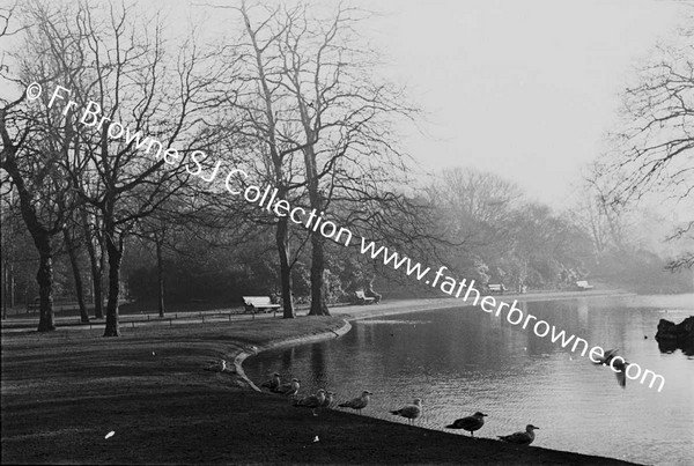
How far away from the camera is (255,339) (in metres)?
32.7

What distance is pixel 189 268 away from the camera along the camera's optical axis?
207ft

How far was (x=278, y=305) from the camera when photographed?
2136 inches

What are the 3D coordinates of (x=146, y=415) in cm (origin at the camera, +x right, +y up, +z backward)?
(-374, -341, -1425)

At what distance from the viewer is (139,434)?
12484 mm

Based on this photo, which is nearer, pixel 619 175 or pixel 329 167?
pixel 619 175

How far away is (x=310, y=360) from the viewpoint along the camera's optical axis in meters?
28.7

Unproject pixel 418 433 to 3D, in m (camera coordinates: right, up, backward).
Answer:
(1.31, -3.68, -14.04)

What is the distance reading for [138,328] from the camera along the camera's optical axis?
36656 mm

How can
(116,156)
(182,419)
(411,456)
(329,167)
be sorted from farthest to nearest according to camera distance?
(329,167)
(116,156)
(182,419)
(411,456)

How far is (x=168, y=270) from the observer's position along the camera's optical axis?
6375cm

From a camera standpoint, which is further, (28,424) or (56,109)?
(56,109)

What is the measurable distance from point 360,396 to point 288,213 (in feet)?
82.5

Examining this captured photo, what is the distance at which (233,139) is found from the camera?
34.4 m

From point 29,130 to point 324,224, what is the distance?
20.4 meters

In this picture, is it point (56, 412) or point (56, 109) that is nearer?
point (56, 412)

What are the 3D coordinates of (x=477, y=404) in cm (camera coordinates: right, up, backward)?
(329, -433, -1931)

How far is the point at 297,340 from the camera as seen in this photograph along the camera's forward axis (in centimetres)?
3503

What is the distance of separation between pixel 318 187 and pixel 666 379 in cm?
2634

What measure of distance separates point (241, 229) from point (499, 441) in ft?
157

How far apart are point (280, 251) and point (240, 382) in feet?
78.9

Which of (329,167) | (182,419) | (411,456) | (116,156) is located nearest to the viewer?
(411,456)

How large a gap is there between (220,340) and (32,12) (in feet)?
52.7
